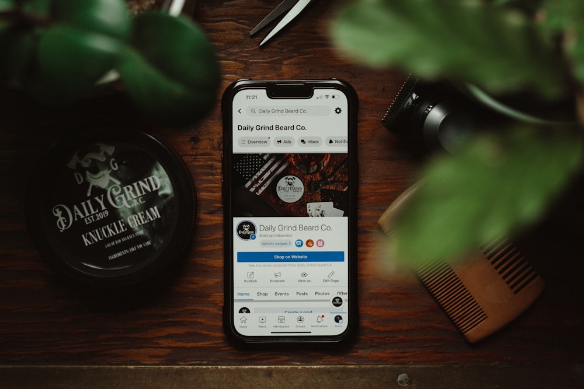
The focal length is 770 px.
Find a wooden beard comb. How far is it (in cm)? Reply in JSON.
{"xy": [477, 283], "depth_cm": 44.3}
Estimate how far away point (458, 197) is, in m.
0.247
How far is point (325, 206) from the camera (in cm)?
45.4
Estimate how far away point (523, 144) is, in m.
0.255
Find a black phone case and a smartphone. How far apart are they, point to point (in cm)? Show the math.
Black phone case: pixel (266, 209), depth ~ 45.7 cm
Smartphone: pixel (289, 209), depth ~ 45.6 cm
Difference across the image ~ 1.4 cm
Depth difference = 45.7 - 45.6 = 0.1 cm
Total distance = sqrt(difference across the image**2 + depth difference**2) = sqrt(1.4**2 + 0.1**2) = 1.4 cm
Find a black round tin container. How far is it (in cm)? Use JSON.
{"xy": [111, 206], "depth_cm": 44.4}
